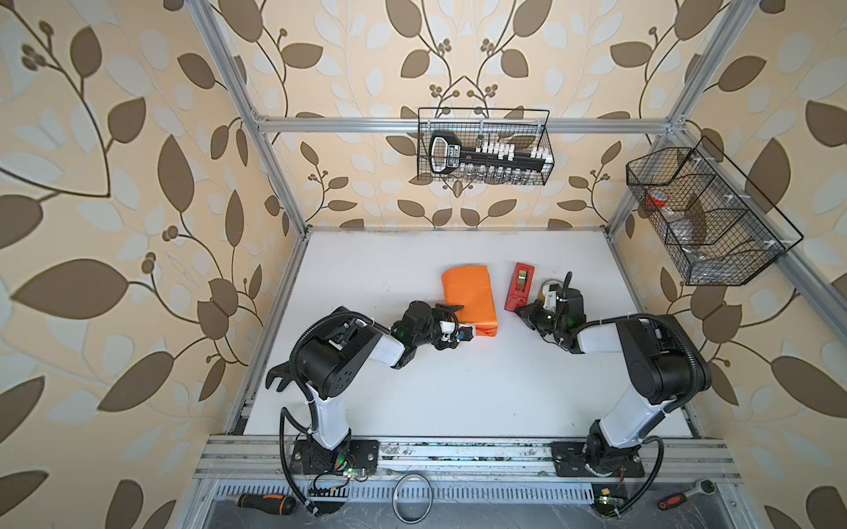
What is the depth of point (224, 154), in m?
0.837
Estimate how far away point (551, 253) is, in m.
1.179
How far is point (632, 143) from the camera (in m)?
0.991
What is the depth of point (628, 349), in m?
0.527
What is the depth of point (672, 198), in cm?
89.2
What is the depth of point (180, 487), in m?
0.725
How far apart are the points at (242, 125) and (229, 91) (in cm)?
9.0
